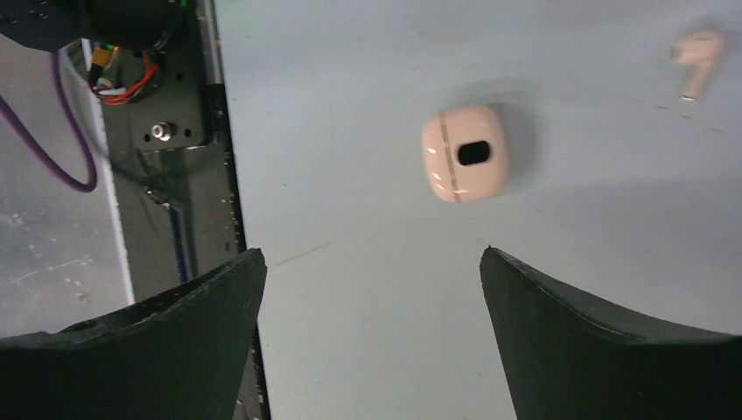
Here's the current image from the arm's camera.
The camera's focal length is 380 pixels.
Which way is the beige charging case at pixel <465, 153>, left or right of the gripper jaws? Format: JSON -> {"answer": "right"}
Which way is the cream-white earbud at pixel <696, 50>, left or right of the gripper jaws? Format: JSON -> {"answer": "right"}
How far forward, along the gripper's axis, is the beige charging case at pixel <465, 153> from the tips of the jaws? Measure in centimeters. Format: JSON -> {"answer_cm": 7.3}
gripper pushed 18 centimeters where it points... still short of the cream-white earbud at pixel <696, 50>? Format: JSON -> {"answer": false}
